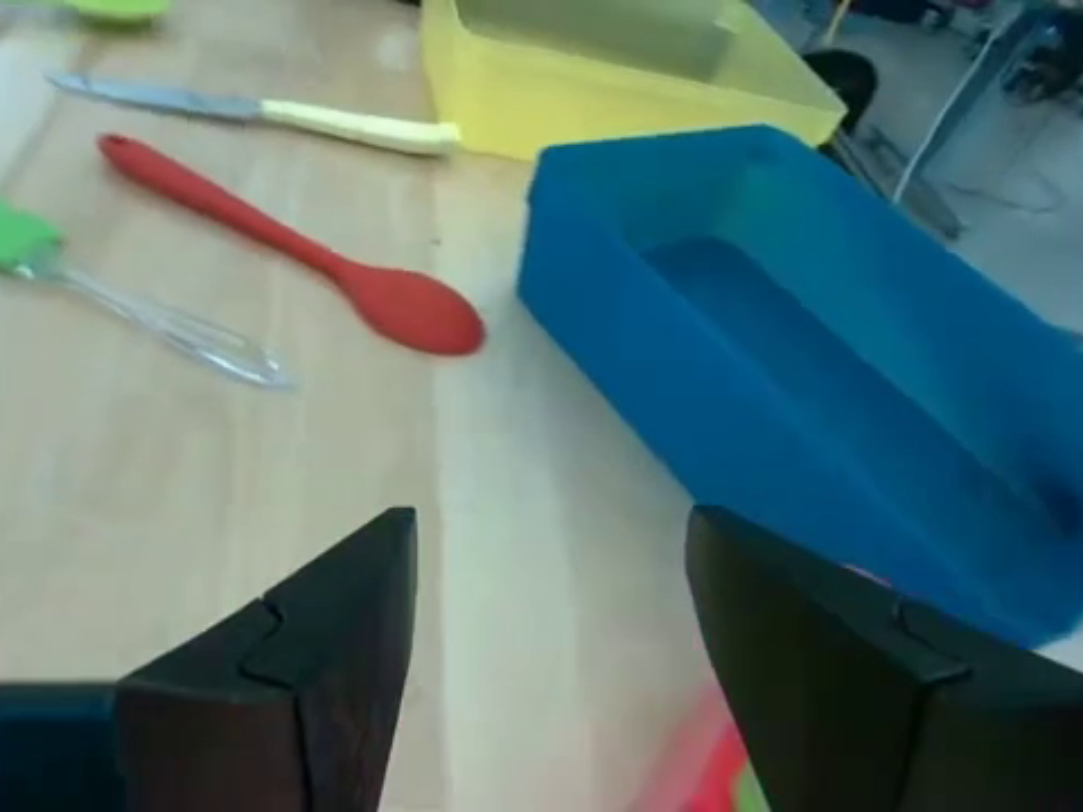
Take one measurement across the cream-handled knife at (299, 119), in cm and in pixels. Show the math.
Physical size ≈ 21.0 cm
Edges: (54, 84), (454, 142)
Size in pixels = √((454 - 54)² + (142 - 84)²) = 404 px
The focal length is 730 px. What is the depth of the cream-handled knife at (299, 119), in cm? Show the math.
Depth = focal length · physical size / size in pixels = 730 · 21.0 / 404 = 37.9 cm
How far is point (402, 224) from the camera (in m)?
0.370
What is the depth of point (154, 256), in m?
0.310
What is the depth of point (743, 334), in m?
0.383
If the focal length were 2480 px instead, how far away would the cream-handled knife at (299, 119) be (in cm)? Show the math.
Depth = focal length · physical size / size in pixels = 2480 · 21.0 / 404 = 128.9 cm
